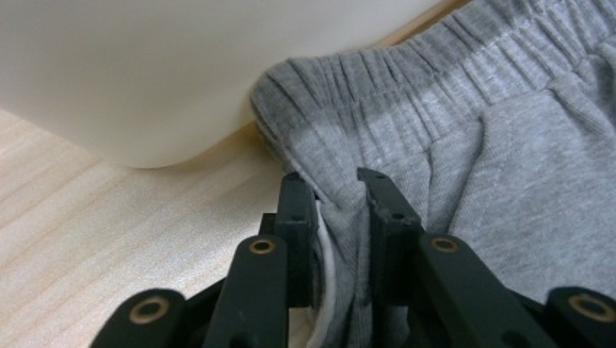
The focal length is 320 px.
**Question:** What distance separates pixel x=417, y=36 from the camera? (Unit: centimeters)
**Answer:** Approx. 10.9 cm.

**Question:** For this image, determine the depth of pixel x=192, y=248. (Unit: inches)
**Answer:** Approx. 4.4 in.

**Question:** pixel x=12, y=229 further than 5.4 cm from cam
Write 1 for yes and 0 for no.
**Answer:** 1

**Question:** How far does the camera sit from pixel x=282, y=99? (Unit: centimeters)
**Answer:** Approx. 9.2 cm.

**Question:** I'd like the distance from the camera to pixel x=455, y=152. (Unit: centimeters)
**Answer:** Approx. 9.1 cm.

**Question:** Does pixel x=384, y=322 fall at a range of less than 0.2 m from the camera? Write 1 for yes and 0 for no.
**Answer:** 1

